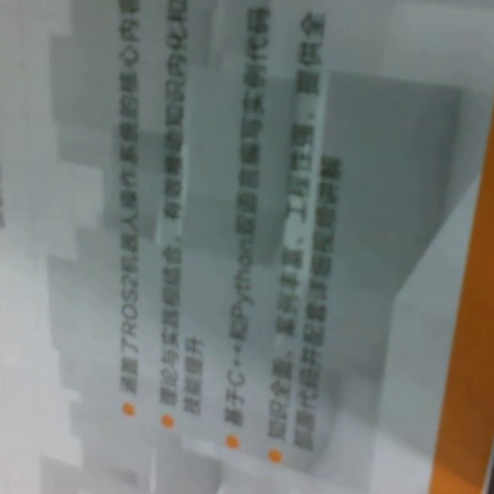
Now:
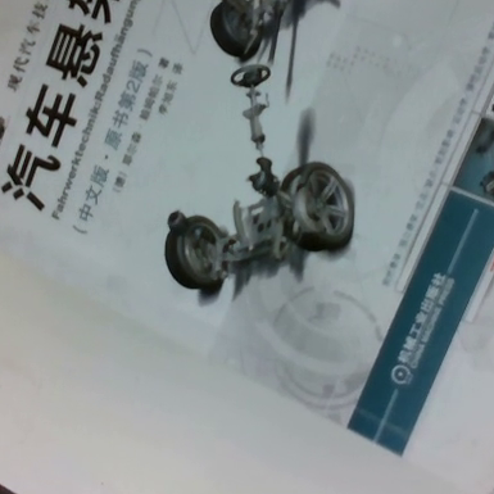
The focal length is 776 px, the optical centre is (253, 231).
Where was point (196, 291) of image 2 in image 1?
out of view
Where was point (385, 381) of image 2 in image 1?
out of view
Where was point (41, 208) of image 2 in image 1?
out of view
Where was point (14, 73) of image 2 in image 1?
out of view
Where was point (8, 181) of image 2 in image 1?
out of view
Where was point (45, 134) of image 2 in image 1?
out of view
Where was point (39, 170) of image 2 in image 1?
out of view
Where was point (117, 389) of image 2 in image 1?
out of view
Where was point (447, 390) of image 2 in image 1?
out of view
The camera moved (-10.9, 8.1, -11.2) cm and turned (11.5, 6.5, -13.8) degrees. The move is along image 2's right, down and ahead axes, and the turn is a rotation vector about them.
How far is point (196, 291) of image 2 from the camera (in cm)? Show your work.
In image 1: out of view, so can't triangulate
Estimated depth ≈ 30.3 cm
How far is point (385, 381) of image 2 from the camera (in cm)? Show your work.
In image 1: out of view, so can't triangulate
Estimated depth ≈ 28.1 cm
